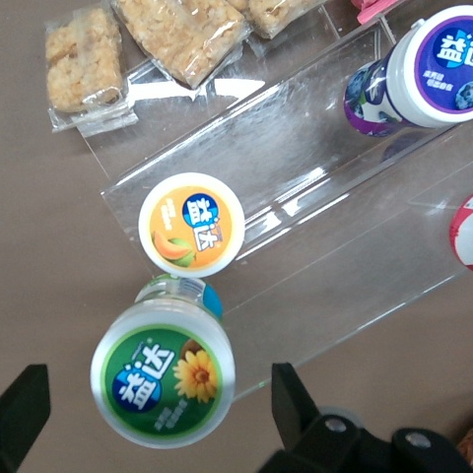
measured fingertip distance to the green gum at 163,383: 1.3 centimetres
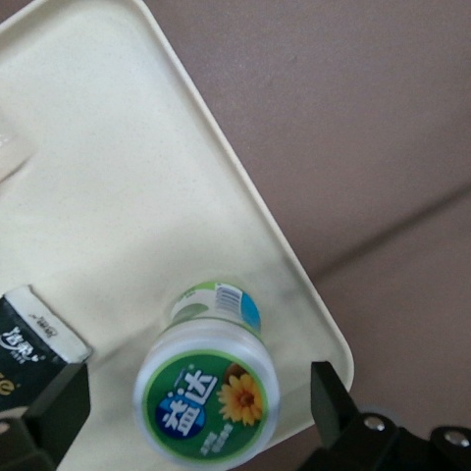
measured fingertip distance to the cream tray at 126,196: 10.1 centimetres
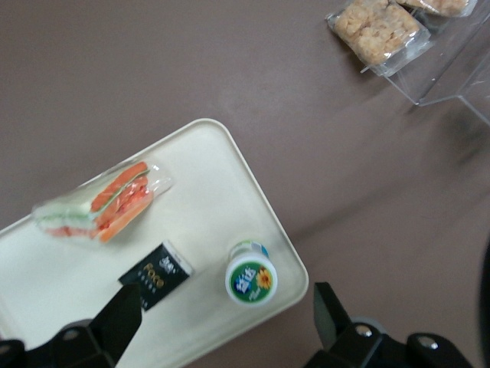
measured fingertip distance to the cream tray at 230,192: 23.0 centimetres
